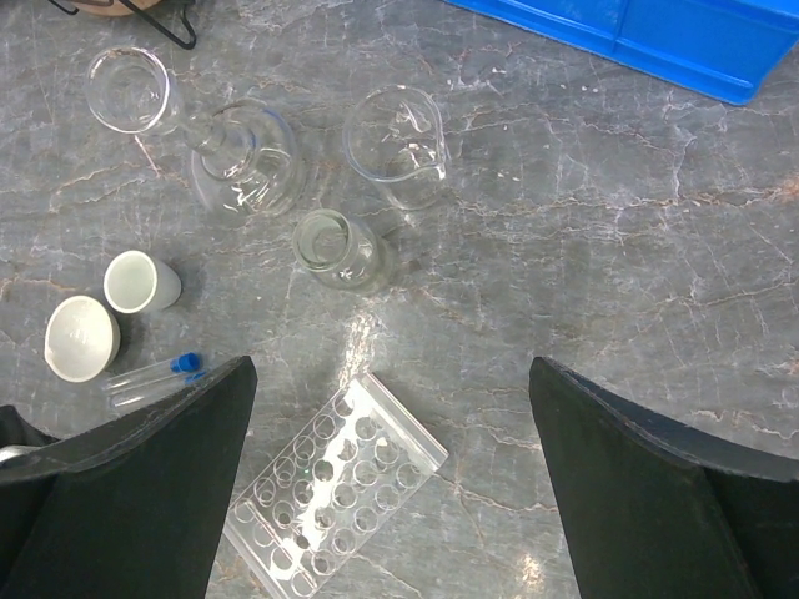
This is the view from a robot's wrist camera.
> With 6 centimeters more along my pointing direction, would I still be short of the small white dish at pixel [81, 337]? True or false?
true
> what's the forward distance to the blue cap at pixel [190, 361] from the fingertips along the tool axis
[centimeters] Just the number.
11.7
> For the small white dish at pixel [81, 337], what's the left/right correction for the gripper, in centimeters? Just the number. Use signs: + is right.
-24.2
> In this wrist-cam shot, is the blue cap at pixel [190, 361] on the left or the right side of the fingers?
left
